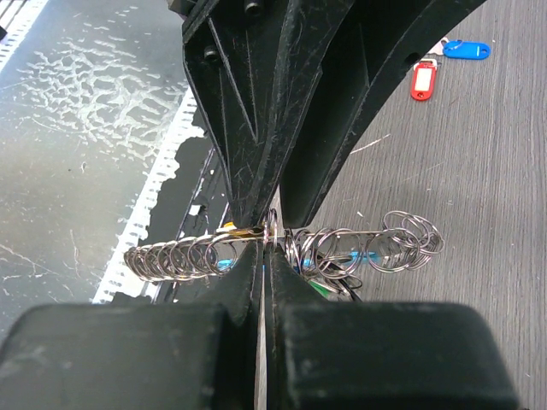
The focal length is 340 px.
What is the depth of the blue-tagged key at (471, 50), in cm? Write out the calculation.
Real size ≈ 5.0 cm
Edges: (443, 48), (490, 52)
Size in pixels = √((490 - 443)² + (52 - 48)²) = 47 px
Distance = focal length × real size / size in pixels = 340 × 5.0 / 47 = 36.2 cm
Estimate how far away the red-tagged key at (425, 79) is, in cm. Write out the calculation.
Real size ≈ 2.5 cm
Edges: (412, 77), (434, 81)
Size in pixels = √((434 - 412)² + (81 - 77)²) = 22 px
Distance = focal length × real size / size in pixels = 340 × 2.5 / 22 = 38.6 cm
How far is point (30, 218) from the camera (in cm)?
40.7
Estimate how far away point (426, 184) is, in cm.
33.4
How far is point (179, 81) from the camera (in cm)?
44.3
